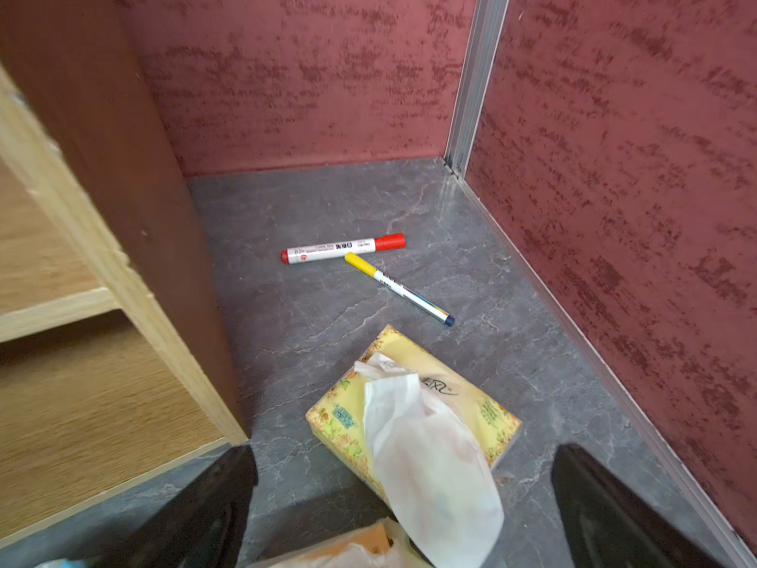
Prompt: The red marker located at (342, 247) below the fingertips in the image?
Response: No.

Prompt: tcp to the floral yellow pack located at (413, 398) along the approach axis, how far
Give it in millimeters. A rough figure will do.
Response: Approximately 71 millimetres.

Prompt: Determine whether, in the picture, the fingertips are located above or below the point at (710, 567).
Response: Above.

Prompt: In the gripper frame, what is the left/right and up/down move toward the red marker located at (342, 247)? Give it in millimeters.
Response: Left 68 millimetres and down 45 millimetres.

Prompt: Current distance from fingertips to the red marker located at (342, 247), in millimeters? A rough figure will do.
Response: Approximately 299 millimetres.

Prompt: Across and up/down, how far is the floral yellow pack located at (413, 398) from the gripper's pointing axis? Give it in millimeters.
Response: Right 7 millimetres and down 46 millimetres.

